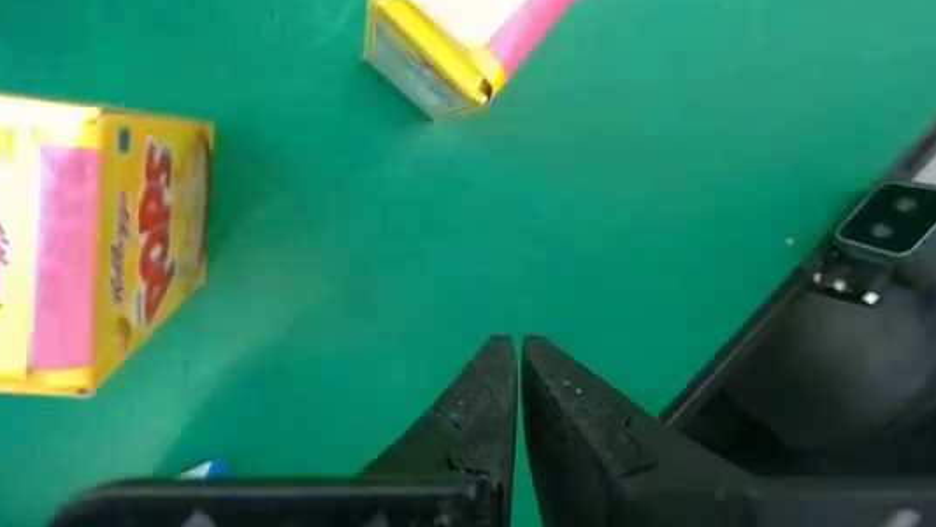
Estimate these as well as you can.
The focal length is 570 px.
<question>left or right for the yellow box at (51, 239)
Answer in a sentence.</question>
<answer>Relative to my fingers, the yellow box at (51, 239) is on my left.</answer>
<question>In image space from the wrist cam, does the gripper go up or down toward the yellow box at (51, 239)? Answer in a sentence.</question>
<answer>From the wrist cam's viewpoint, getting the tool on the yellow box at (51, 239) means going up.</answer>
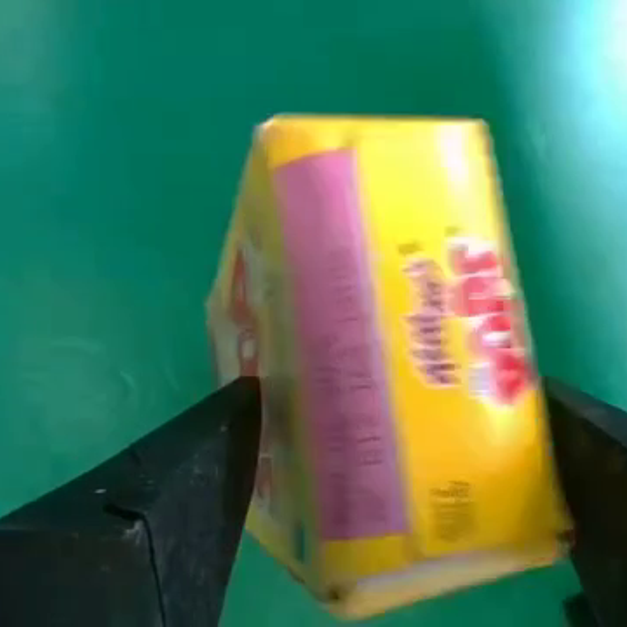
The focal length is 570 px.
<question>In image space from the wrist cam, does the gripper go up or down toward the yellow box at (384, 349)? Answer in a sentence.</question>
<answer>From the wrist cam's viewpoint, getting the tool on the yellow box at (384, 349) means going up.</answer>
